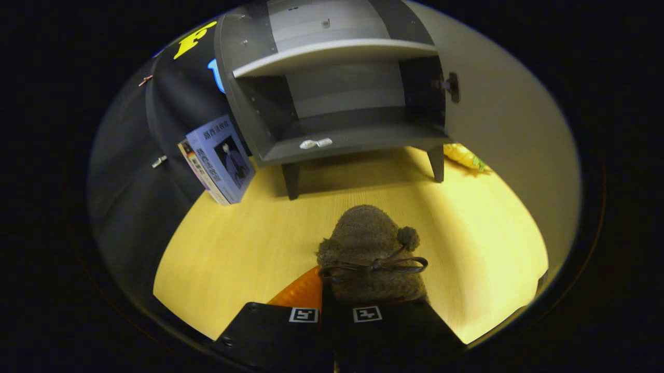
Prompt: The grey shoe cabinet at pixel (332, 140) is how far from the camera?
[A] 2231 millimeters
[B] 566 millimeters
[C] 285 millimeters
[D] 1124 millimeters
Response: C

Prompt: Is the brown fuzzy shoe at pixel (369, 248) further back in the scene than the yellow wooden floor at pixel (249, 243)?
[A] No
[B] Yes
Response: A

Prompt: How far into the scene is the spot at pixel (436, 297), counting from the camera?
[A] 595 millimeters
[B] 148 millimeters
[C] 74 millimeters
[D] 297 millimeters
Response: B

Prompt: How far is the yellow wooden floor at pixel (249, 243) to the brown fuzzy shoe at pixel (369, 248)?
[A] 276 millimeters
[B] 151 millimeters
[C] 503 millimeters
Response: A

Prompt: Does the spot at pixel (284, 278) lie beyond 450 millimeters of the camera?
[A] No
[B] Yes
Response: A

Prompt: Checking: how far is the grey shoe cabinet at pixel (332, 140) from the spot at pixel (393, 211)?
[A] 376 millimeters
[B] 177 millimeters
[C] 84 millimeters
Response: B

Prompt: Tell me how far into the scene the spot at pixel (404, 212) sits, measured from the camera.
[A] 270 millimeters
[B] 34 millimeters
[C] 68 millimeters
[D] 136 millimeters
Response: A

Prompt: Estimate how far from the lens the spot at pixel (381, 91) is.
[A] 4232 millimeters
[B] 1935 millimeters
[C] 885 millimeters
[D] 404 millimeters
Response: D

